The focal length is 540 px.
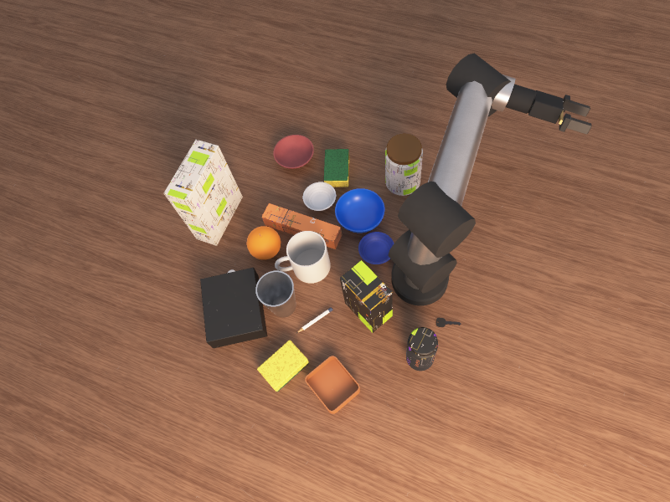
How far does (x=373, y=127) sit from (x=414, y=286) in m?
0.496

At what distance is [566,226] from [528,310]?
0.791 feet

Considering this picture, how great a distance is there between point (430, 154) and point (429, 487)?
804mm

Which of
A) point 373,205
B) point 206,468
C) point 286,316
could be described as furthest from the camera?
point 373,205

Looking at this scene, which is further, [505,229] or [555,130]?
[555,130]

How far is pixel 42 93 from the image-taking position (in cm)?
163.6

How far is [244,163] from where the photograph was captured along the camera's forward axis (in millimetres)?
1455

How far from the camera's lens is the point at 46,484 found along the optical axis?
1.144 meters

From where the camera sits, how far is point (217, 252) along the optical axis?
134.6 centimetres

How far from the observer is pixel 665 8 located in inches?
61.17

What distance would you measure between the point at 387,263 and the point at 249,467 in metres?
0.547

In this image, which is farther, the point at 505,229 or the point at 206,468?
the point at 505,229

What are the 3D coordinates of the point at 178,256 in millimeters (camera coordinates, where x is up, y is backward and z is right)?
(-14, -1351, -392)

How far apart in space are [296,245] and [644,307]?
0.792m

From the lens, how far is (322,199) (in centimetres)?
137.9

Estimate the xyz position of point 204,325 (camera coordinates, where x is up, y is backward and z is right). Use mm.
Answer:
(-176, -1265, -306)

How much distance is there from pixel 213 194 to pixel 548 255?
2.615 ft

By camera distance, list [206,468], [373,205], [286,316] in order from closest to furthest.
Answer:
[206,468]
[286,316]
[373,205]

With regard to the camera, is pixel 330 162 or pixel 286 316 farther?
pixel 330 162

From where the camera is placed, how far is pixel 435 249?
3.250ft

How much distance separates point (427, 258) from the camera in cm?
108.1

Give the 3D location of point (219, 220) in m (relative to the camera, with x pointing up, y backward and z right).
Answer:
(0.075, -1.326, -0.284)

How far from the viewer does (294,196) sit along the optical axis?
1.396 meters
